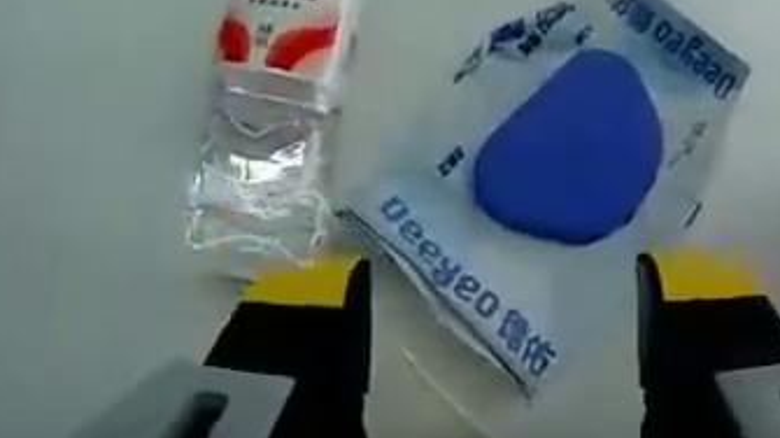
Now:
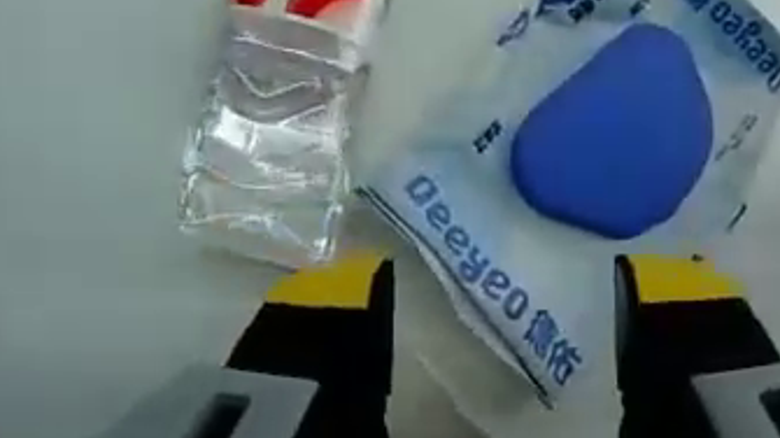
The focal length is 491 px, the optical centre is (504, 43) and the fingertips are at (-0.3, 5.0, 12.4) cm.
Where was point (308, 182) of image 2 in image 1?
[294, 209]
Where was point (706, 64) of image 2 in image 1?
[653, 80]
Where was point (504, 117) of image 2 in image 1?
[465, 143]
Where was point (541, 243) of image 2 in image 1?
[507, 251]
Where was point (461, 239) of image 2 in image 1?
[432, 250]
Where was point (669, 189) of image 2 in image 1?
[624, 197]
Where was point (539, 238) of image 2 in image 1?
[504, 247]
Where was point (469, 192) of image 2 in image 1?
[437, 210]
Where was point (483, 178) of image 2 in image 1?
[449, 197]
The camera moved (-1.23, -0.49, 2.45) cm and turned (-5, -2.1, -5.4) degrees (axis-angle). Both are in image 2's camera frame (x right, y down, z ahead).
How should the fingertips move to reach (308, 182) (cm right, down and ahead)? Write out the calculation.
In image 1: (294, 209)
Lens distortion: too large to triangulate
Depth: about 13.4 cm
Right of the camera: about -5.9 cm
Down from the camera: about 4.2 cm
Offset = (right, down, depth) - fingertips = (-5.9, 4.2, 13.4) - (-0.3, 5.0, 12.4) = (-5.6, -0.8, 1.0) cm
Is that point where the fingertips would close? no
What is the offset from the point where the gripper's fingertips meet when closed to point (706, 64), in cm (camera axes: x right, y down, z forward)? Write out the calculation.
In image 1: (653, 80)
Lens distortion: too large to triangulate
Depth: about 22.9 cm
Right of the camera: about 10.0 cm
Down from the camera: about 1.0 cm
Offset = (right, down, depth) - fingertips = (10.0, 1.0, 22.9) - (-0.3, 5.0, 12.4) = (10.3, -4.0, 10.5) cm
Is that point where the fingertips would close? no
